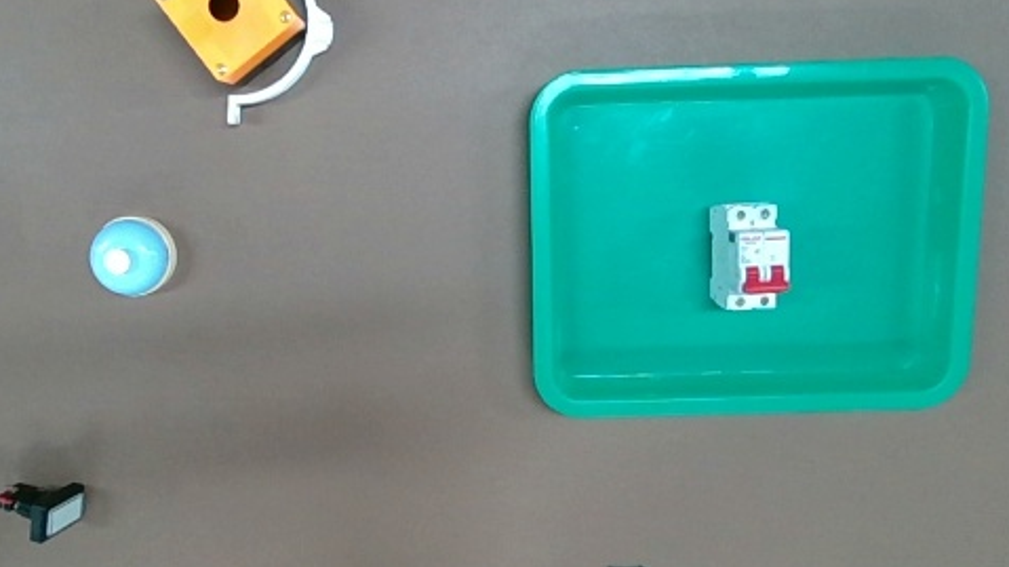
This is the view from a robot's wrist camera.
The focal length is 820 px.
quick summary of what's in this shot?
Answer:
A green tray holding a white circuit breaker with a red switch sits on a brown-grey surface, with a blue round item, a black rectangular-faced part, and an orange box and curved white piece to the left.
From this photo, how wide is the green tray located at (626, 348)? Reply in plain English.
Answer:
I'd estimate 33.1 centimetres.
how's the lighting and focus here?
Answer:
Lighting is decent with some glare and soft shadows, and the image is a bit soft but readable.
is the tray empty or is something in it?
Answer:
It's not empty, there's one item in it.
